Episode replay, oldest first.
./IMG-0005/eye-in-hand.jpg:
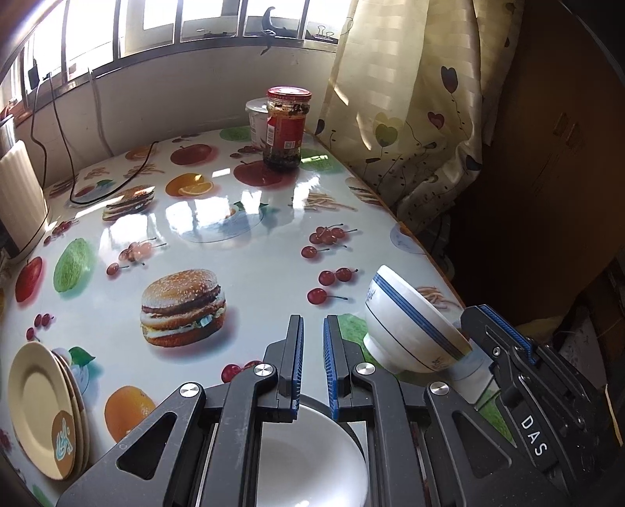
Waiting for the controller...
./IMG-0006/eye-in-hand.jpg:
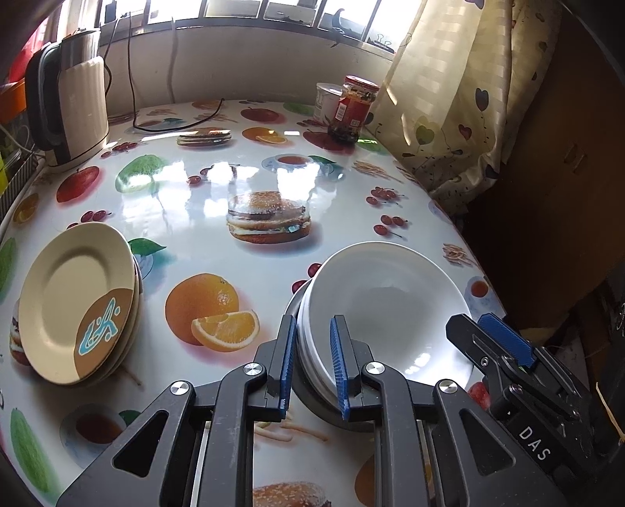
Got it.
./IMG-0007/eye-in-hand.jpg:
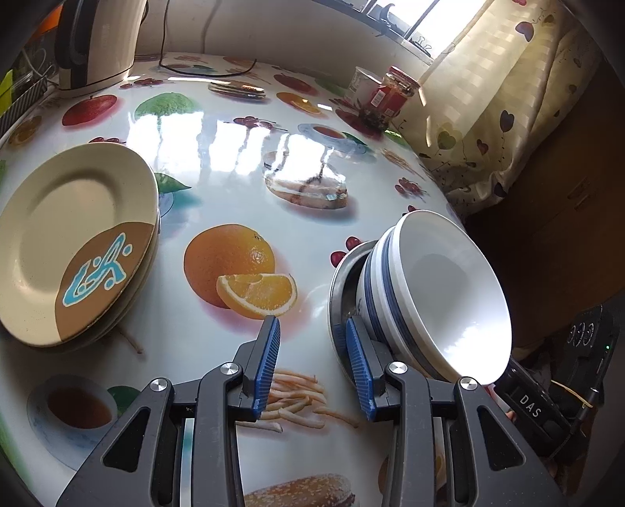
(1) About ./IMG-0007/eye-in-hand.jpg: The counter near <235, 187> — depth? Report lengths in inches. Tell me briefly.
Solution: Approximately 7.4 inches.
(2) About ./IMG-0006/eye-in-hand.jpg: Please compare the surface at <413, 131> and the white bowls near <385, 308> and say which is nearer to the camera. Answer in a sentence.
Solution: That would be the white bowls near <385, 308>.
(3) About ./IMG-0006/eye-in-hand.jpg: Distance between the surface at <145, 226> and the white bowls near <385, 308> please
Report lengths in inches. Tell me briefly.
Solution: ~9.5 inches
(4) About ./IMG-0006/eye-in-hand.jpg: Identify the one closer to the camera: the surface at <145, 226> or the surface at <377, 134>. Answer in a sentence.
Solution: It looks like the surface at <145, 226> is nearer.
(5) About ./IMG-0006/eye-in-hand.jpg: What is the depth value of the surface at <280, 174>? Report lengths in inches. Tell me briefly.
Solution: Looks like 12.2 inches.
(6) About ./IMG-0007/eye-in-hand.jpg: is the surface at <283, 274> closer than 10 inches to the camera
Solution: yes
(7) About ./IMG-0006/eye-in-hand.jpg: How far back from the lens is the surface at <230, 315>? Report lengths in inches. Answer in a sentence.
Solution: That's 7.2 inches.
